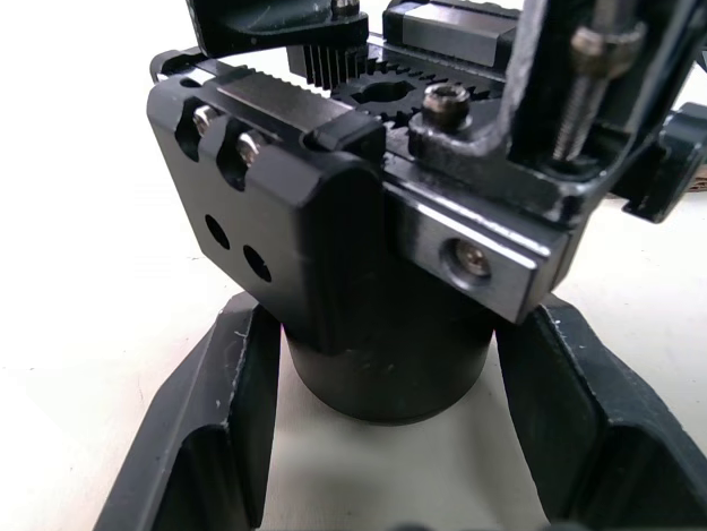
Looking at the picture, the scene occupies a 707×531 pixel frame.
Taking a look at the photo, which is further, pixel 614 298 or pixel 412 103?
pixel 614 298

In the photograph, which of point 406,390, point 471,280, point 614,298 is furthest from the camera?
point 614,298

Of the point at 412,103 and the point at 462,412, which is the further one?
the point at 462,412

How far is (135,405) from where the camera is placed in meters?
0.095

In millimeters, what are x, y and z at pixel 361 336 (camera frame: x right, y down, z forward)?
(1, 10, 64)

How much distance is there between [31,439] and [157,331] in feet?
0.106

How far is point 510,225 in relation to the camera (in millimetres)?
51

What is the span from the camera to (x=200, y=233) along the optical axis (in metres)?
0.071

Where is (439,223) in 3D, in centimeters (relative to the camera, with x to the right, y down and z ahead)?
(1.0, -0.5, 5.2)

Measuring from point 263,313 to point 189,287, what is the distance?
51mm

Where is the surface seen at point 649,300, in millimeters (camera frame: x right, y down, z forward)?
(75, 9, 112)

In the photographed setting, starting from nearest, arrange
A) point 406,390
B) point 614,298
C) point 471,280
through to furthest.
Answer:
point 471,280 → point 406,390 → point 614,298

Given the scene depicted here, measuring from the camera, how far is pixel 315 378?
0.085 meters

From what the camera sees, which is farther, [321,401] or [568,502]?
[321,401]

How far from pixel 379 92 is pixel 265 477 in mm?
63

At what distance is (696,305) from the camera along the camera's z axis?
0.362 ft

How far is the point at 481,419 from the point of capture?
93 mm

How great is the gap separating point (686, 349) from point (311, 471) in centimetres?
8.9

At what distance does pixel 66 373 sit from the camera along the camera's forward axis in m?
0.101

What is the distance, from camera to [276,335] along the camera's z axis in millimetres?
81

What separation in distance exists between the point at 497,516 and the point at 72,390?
0.092 m

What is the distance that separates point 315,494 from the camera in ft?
0.275

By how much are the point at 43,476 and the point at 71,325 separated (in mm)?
37
